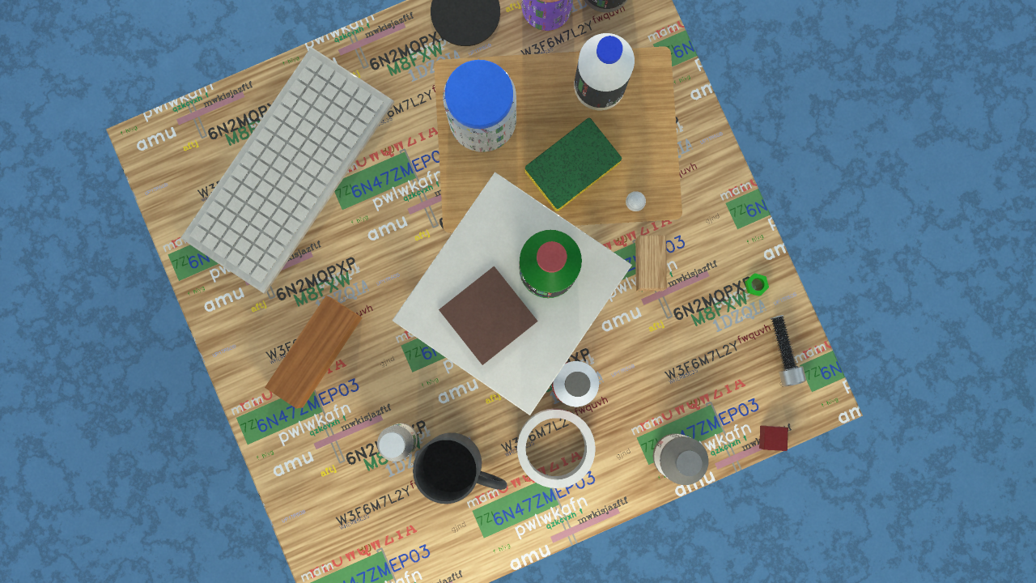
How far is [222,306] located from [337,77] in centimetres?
33.3

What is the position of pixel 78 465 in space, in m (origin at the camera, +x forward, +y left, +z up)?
(2.041, 0.797, -0.315)

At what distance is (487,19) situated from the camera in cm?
148.2

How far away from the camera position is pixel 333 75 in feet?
4.80

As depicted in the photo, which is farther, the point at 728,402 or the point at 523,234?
the point at 728,402

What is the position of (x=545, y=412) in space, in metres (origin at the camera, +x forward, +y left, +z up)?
(1.401, -0.035, -0.150)

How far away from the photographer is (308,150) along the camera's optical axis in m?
1.46

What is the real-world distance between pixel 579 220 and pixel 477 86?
0.779 feet

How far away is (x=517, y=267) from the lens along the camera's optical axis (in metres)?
1.26

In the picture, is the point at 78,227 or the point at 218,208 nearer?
the point at 218,208

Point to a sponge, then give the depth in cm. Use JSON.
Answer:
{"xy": [573, 164], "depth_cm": 144.1}

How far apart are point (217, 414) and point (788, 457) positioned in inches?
40.94

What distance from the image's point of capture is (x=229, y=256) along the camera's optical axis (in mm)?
1447

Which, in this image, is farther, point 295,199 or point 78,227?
point 78,227

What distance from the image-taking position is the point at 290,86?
1466 millimetres

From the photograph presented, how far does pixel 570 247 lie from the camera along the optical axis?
3.780 ft

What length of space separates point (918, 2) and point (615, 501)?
1215 millimetres

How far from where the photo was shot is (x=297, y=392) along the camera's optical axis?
4.615 feet

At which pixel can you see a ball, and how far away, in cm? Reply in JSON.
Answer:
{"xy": [635, 201], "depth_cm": 144.2}
